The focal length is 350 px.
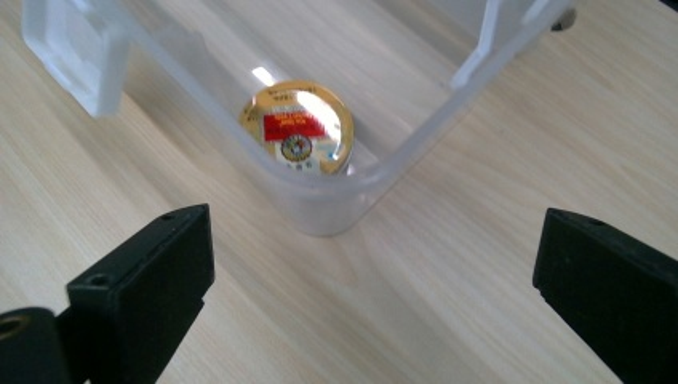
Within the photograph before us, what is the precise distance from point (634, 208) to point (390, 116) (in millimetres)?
180

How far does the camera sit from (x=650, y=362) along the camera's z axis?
62 millimetres

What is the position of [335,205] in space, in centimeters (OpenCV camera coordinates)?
(-0.2, 0.9, 22.1)

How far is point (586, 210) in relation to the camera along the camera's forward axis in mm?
236

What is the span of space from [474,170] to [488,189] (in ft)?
0.053

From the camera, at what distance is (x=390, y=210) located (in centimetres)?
22.4

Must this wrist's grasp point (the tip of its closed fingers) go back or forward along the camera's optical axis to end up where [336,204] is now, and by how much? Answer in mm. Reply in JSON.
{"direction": "forward", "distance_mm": 109}

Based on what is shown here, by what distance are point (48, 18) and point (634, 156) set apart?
379mm

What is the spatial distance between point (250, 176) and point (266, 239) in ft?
0.139

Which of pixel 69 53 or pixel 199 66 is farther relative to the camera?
pixel 199 66

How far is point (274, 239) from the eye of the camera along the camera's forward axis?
0.211 m

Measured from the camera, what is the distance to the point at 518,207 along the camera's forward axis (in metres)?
0.232

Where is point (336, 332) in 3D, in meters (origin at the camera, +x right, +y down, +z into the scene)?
(-0.001, 0.080, 0.197)

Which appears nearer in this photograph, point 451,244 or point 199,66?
point 451,244

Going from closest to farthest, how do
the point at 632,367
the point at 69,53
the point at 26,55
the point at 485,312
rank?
the point at 632,367 < the point at 69,53 < the point at 485,312 < the point at 26,55

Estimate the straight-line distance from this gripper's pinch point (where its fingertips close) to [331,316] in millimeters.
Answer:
110

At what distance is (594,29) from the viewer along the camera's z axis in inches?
11.49

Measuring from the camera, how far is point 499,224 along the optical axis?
0.227 meters

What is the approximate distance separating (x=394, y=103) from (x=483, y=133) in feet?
0.222

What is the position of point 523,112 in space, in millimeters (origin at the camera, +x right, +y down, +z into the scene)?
(138, -59, 258)

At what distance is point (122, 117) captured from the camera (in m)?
0.230

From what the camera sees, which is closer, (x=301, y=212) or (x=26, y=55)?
(x=301, y=212)

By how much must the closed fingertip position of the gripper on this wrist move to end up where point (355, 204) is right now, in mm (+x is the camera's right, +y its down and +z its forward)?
(2, 1, 111)

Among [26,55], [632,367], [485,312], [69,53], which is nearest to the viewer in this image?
[632,367]

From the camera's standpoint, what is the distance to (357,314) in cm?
20.1

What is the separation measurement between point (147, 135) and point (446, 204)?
0.201 meters

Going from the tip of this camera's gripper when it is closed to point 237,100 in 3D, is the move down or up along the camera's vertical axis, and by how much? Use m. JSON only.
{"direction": "up", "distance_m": 0.070}
